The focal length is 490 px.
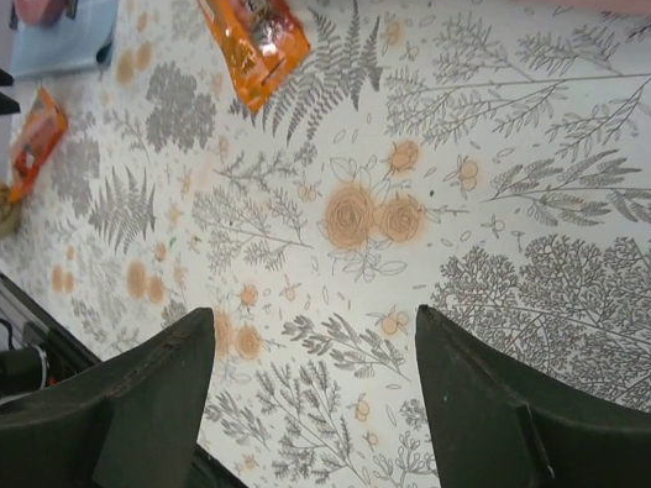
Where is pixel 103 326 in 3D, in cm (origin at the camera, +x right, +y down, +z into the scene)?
(-26.1, 9.7, 56.1)

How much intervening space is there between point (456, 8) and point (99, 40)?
18.11 inches

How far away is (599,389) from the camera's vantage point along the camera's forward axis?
0.230 meters

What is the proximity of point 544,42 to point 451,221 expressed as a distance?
0.104 metres

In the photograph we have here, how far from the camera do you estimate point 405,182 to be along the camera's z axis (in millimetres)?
304

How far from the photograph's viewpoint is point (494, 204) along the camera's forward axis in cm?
26.7

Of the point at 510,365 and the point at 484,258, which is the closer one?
the point at 510,365

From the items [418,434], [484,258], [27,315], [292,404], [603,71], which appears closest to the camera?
[603,71]

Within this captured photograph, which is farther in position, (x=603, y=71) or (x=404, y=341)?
(x=404, y=341)

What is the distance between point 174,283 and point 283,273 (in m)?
0.150

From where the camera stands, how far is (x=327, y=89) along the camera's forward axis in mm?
348

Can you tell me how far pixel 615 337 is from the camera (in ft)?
0.745

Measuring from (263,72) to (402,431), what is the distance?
0.280 m

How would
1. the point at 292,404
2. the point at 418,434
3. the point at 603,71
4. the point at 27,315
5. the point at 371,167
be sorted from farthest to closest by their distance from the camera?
1. the point at 27,315
2. the point at 292,404
3. the point at 371,167
4. the point at 418,434
5. the point at 603,71

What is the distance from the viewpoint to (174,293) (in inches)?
18.38

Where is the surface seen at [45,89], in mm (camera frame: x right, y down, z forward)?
(-380, -209, 653)

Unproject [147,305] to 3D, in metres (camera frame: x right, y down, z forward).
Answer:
(-0.184, 0.064, 0.498)

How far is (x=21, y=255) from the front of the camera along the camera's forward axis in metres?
0.749

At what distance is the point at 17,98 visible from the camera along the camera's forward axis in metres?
0.775

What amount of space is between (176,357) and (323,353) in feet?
0.800

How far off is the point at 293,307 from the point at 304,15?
21.8 centimetres

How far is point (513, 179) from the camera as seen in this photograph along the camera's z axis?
261 mm

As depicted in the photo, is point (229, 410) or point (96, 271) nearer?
point (229, 410)
